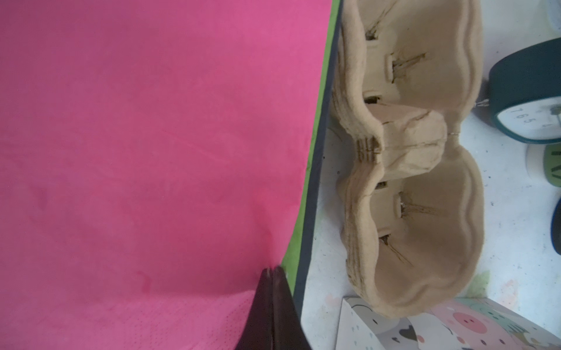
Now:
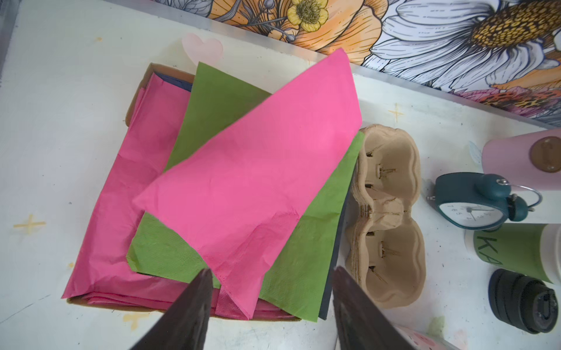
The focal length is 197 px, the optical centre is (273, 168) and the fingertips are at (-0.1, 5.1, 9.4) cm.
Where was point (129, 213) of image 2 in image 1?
out of view
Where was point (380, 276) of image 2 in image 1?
[399, 252]
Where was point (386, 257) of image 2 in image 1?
[408, 216]
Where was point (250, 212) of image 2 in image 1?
out of view
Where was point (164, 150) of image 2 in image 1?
out of view
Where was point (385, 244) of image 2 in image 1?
[406, 197]
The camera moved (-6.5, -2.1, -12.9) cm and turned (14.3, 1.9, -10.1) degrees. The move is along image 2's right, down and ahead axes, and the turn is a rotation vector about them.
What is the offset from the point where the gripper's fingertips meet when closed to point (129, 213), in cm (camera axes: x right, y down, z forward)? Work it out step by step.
Same point in image 1: out of view, so can't triangulate
Depth by eye ~ 18.2 cm
Right of the camera ~ -13.3 cm
Down from the camera ~ 3.9 cm
From the fingertips = (right, down, depth) - fingertips = (-13.3, 3.9, 18.2) - (-0.1, 5.1, 9.4) = (-13.2, -1.2, 8.8) cm
Between the fingers? no
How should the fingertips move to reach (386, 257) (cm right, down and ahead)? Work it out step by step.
Same point in image 1: (408, 216)
Lens distortion: small, but non-square pixels can throw off triangulation
Depth by eye ~ 28.8 cm
Right of the camera ~ 16.5 cm
Down from the camera ~ 12.2 cm
From the fingertips = (right, down, depth) - fingertips = (16.5, 12.2, 28.8) - (-0.1, 5.1, 9.4) = (16.6, 7.1, 19.4) cm
Between the fingers? no
